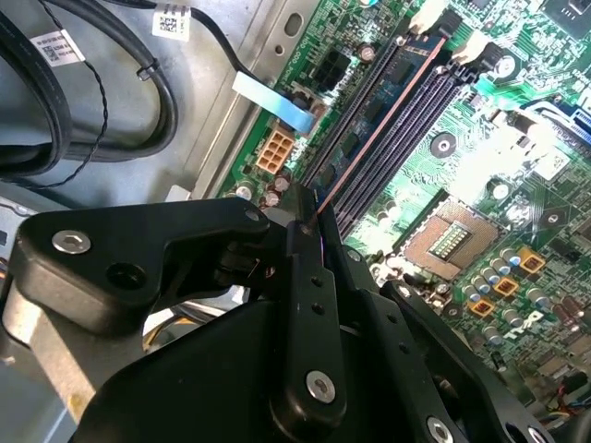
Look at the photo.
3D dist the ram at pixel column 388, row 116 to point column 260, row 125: 2.2 inches.
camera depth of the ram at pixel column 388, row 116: 5.7 inches.
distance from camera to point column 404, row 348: 3.3 inches.
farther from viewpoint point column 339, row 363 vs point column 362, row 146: Point column 362, row 146.
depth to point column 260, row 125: 6.6 inches.
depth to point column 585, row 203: 7.3 inches.
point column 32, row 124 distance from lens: 7.0 inches.
